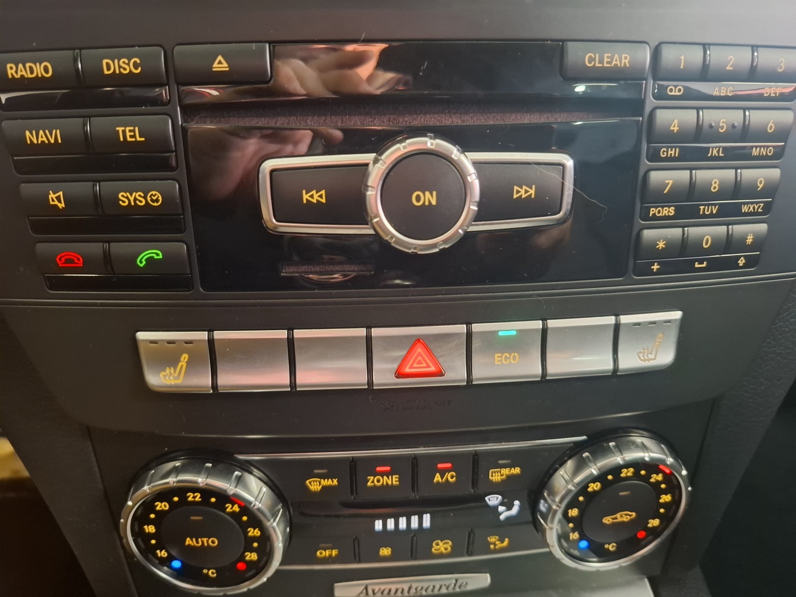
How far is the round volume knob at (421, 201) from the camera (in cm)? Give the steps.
Opposite edges: (421, 135), (421, 254)
True size ≈ 3.2 cm
Size in the image = 254 − 135 = 119 px
Focal length ≈ 530 px
Distance from the camera = focal length × true size ÷ size in the image = 530 × 3.2 ÷ 119 = 14.3 cm
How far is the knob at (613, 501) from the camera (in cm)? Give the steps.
Opposite edges: (537, 502), (688, 501)
True size ≈ 5.6 cm
Size in the image = √((688 − 537)² + (502 − 501)²) = 151 px
Distance from the camera = focal length × true size ÷ size in the image = 530 × 5.6 ÷ 151 = 19.7 cm
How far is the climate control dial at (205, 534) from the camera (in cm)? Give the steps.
Opposite edges: (120, 525), (289, 525)
True size ≈ 6.0 cm
Size in the image = 289 − 120 = 169 px
Distance from the camera = focal length × true size ÷ size in the image = 530 × 6.0 ÷ 169 = 18.8 cm
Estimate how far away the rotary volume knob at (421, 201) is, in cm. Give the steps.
Opposite edges: (421, 135), (421, 254)
True size ≈ 3.2 cm
Size in the image = 254 − 135 = 119 px
Distance from the camera = focal length × true size ÷ size in the image = 530 × 3.2 ÷ 119 = 14.3 cm
